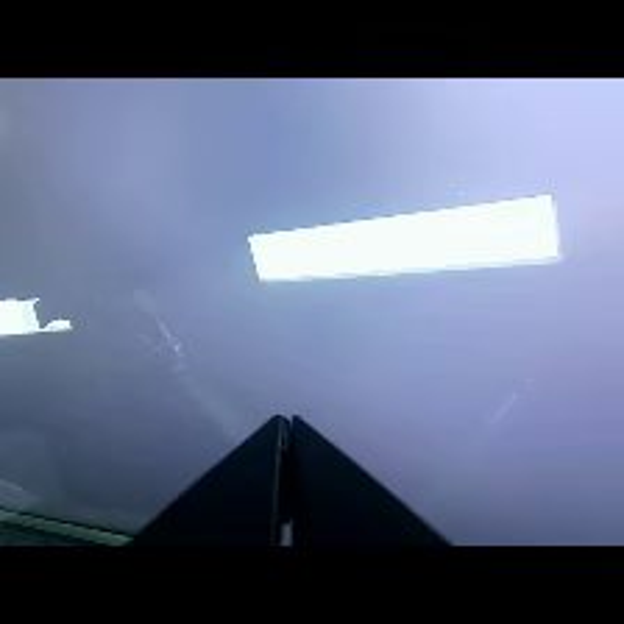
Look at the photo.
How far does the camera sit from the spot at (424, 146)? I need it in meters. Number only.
0.282

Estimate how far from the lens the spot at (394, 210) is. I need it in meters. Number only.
0.300

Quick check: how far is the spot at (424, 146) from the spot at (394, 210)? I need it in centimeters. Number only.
3.2

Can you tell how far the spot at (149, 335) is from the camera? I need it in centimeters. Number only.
42.7

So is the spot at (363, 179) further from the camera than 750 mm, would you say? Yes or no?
no

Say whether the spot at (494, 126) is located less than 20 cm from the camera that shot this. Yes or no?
no

